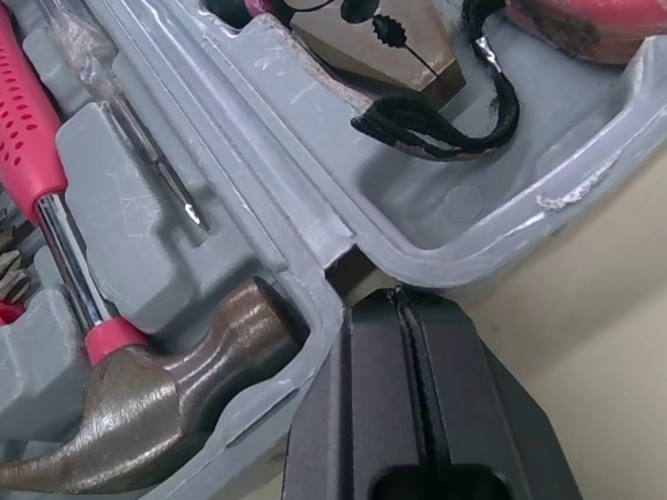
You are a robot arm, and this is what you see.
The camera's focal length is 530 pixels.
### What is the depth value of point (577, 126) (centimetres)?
That's 9.6 cm.

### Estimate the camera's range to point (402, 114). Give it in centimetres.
Roughly 9.6 cm from the viewpoint.

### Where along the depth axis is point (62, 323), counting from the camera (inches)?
Looks like 4.5 in.

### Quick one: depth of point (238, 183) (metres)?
It's 0.105 m away.

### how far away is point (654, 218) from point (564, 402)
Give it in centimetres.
Just about 3.4 cm.

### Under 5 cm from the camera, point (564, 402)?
no

